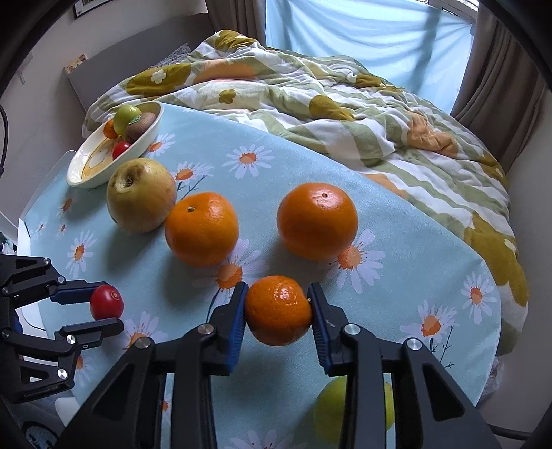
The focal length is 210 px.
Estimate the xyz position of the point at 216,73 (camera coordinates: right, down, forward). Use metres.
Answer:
(-0.246, -0.671, 0.660)

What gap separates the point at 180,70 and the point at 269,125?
589mm

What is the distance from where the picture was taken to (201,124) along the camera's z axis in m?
0.268

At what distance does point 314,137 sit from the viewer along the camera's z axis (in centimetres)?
42.4

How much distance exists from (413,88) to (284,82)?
849mm

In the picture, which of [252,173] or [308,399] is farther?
[252,173]

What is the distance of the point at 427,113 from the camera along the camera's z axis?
23.85 inches

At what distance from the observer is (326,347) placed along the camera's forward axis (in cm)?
7.2

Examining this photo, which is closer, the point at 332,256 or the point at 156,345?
the point at 156,345

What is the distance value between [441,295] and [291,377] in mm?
147

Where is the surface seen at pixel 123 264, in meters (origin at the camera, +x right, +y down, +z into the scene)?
(-0.151, 0.028, 0.169)

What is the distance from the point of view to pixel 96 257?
0.172m

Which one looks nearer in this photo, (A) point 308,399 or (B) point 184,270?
(A) point 308,399

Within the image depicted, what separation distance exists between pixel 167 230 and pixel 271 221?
8.8cm

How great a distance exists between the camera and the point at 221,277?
162 mm

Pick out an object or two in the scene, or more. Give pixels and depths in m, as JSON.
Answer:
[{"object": "green fruit", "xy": [331, 410], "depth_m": 0.084}, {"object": "rumpled flowered duvet", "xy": [310, 93], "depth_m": 0.550}, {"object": "small mandarin", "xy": [277, 311], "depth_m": 0.093}]

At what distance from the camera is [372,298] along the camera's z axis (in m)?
0.149

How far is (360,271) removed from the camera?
0.523ft
